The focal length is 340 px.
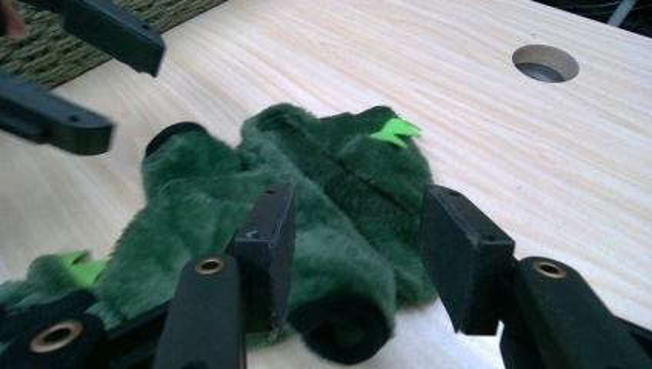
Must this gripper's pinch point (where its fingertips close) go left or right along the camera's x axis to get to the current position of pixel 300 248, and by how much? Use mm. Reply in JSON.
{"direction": "left", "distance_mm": 18}

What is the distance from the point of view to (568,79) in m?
0.273

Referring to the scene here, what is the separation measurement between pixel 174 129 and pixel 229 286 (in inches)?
6.13

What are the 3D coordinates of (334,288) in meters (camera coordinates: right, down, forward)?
(0.003, 0.038, 0.122)

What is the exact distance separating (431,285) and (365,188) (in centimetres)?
6.0

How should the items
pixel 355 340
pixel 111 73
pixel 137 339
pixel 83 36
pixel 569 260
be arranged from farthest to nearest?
pixel 111 73 > pixel 569 260 > pixel 83 36 > pixel 355 340 > pixel 137 339

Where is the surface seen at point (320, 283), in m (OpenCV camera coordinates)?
(-0.002, 0.036, 0.123)

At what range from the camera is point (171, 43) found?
1.024 feet

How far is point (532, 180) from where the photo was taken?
0.681ft

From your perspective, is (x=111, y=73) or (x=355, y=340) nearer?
(x=355, y=340)

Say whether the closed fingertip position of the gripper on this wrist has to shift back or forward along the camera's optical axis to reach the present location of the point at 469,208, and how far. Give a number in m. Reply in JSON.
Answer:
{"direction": "back", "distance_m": 0.028}

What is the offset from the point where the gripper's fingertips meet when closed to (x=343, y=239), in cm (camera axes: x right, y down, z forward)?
(-0.2, 1.6, 2.3)

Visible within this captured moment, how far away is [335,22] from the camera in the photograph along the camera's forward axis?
31.7 cm

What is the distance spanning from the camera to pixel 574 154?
217mm

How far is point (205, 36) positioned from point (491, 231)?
324 millimetres

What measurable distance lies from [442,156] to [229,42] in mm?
218

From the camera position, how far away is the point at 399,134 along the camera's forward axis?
196 millimetres

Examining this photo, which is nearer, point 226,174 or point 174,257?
point 174,257

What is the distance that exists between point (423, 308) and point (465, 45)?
229 mm

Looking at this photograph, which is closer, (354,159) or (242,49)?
(354,159)

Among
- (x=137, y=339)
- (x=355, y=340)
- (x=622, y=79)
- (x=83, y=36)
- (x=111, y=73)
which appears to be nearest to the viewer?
(x=137, y=339)

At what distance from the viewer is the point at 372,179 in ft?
0.555

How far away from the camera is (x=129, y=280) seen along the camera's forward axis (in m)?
0.140

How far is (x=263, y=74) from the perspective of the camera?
0.279 m

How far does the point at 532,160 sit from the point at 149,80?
301 millimetres

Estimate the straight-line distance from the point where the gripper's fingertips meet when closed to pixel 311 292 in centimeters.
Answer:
3.8

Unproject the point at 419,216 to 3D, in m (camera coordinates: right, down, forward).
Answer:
(0.048, 0.016, 0.172)
